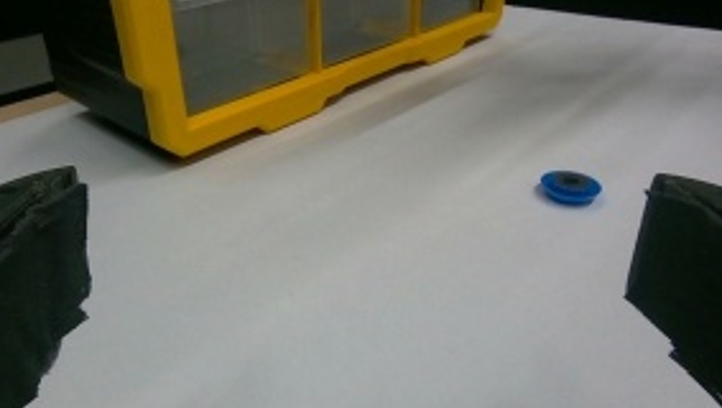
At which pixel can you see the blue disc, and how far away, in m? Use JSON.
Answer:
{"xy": [567, 187], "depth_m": 0.294}

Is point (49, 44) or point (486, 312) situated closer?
point (486, 312)

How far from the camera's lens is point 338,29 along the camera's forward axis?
403mm

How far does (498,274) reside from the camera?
245 millimetres

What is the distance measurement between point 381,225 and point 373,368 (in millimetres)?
90

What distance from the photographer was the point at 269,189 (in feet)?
0.996

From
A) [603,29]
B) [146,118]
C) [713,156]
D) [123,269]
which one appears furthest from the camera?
[603,29]

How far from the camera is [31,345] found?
72mm

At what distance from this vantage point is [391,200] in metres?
0.296

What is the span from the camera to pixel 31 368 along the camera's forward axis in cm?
7.3

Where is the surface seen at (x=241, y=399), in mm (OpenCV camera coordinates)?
(-40, 65, 185)

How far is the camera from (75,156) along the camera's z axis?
1.102ft

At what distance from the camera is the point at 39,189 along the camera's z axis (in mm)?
77

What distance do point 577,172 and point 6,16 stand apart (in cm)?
190.4

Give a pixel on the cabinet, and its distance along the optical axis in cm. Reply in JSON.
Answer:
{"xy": [276, 31], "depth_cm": 35.7}

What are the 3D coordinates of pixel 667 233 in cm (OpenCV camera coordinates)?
(4.7, 0.4, 9.1)

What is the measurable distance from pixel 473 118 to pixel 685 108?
14.8cm

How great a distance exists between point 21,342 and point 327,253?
0.613ft

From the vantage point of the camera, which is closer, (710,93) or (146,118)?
(146,118)
